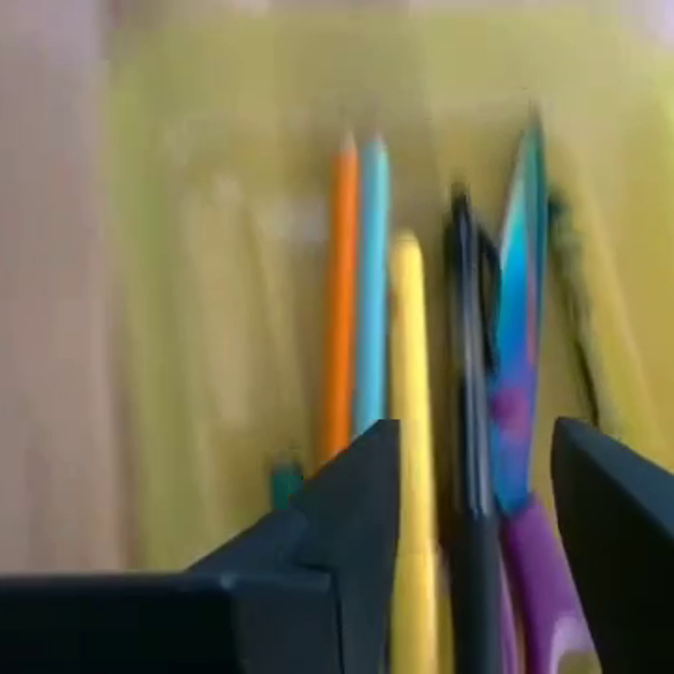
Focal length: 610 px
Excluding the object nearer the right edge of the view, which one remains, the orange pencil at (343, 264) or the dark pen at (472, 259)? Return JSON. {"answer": "the orange pencil"}
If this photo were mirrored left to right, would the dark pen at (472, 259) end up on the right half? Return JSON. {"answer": "no"}
